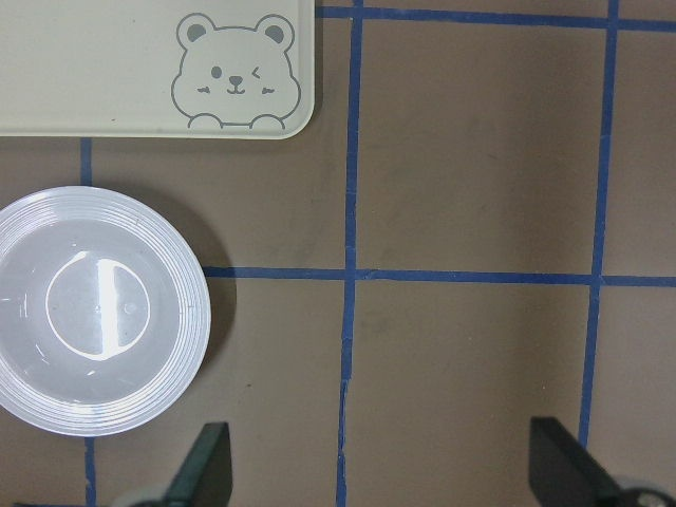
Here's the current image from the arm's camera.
To reach the tray at (101, 68) in this image, which way should the white round plate at (107, 314) go vertically?
Answer:
Up.
To avoid the white round plate at (107, 314), does the gripper go right or left?
Answer:
Right.
would the gripper's fingertips end up beyond the tray at (101, 68) after going 20 centimeters forward? Return a boolean.
Answer:
False
